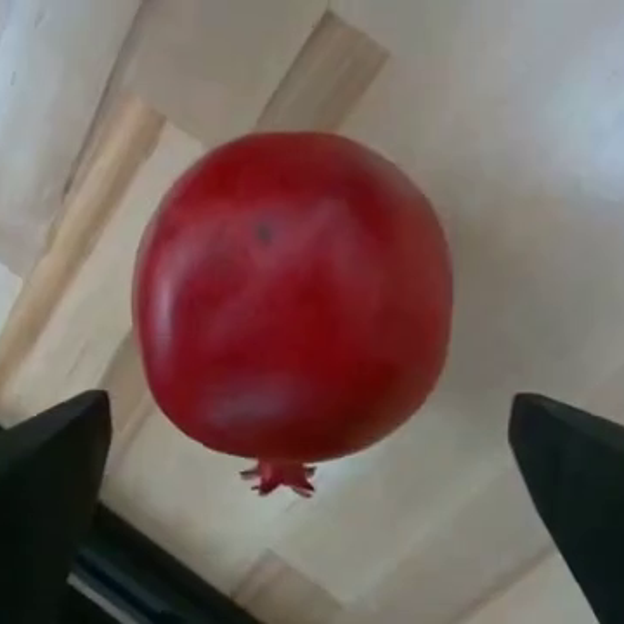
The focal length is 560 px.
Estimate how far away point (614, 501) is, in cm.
8.0
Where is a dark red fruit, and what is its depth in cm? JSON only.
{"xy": [290, 304], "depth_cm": 10.7}
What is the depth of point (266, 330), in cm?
10.8
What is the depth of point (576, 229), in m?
0.153
